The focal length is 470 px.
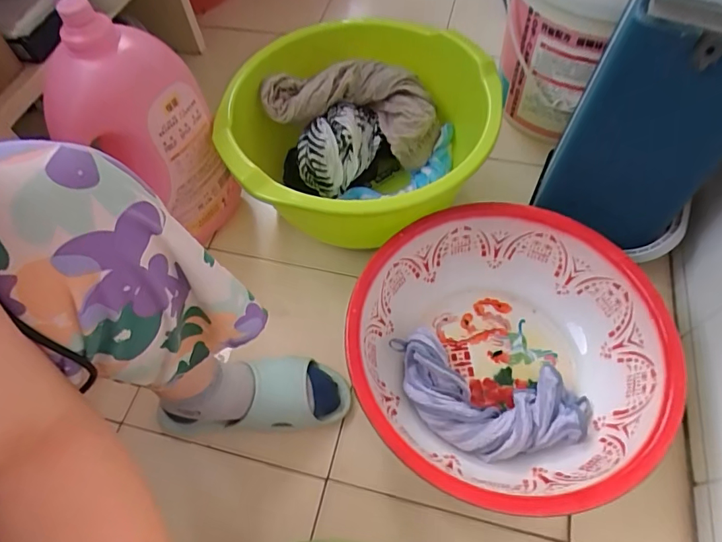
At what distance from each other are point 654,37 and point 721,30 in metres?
0.056

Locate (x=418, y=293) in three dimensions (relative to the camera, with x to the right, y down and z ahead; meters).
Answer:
(0.086, 0.034, 0.703)

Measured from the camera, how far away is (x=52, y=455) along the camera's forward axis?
28.2cm

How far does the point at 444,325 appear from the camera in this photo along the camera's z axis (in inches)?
27.21

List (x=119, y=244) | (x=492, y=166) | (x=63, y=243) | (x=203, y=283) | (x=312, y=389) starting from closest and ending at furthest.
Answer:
1. (x=63, y=243)
2. (x=119, y=244)
3. (x=203, y=283)
4. (x=312, y=389)
5. (x=492, y=166)

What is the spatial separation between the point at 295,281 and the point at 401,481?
33.6 centimetres

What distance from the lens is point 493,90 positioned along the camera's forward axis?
2.435ft

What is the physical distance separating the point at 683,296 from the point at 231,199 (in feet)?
2.315

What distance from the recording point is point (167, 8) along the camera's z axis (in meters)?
0.961

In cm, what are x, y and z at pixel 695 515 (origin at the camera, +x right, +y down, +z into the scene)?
(40.1, 29.4, 56.5)

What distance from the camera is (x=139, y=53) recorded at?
1.869 ft

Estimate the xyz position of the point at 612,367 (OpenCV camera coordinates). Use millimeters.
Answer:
(333, 128, 624)

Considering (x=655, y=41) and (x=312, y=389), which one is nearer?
(x=655, y=41)

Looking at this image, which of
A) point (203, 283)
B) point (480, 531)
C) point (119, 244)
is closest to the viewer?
point (119, 244)

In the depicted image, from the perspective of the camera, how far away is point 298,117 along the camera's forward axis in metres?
0.751

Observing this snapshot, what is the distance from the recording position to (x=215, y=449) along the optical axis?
2.073 ft

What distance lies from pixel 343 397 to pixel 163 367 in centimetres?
28.7

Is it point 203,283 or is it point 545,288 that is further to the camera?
point 545,288

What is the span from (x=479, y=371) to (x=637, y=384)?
19.0cm

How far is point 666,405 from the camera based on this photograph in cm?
52.2

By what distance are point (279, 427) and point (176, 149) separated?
39.8 centimetres

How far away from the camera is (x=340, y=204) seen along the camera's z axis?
1.924 feet
